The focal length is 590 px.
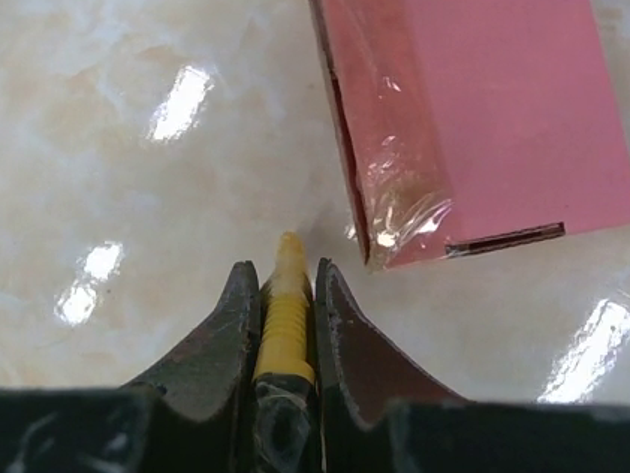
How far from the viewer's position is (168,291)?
224 millimetres

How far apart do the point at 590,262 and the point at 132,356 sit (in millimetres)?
169

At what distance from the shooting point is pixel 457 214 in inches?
6.98

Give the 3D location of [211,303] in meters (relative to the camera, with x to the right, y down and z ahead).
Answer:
(-0.039, 0.025, 0.221)

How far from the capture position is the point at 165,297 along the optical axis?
0.736 ft

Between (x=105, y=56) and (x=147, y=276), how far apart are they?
0.088 metres

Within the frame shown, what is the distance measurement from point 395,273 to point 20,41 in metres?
0.178

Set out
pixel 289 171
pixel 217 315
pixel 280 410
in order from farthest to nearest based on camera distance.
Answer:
1. pixel 289 171
2. pixel 217 315
3. pixel 280 410

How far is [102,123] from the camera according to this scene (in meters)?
0.227

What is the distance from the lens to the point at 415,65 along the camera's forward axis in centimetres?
17.7

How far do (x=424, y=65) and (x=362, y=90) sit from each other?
0.020 m

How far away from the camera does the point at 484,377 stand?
0.203 metres

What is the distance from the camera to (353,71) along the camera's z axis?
18.1 cm

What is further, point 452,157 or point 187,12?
point 187,12

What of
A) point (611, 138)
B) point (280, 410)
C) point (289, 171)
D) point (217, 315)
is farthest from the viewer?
point (289, 171)

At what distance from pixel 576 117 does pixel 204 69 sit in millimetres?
131

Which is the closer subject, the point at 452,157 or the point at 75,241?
the point at 452,157

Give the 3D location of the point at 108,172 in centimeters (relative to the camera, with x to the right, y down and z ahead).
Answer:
(-8.1, -2.5, 22.7)

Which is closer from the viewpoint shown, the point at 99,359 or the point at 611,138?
the point at 611,138

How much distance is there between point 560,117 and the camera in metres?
0.171

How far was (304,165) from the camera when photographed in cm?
21.2

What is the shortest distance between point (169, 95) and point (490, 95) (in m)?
0.119

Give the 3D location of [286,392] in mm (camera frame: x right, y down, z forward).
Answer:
(-4, 23, 88)
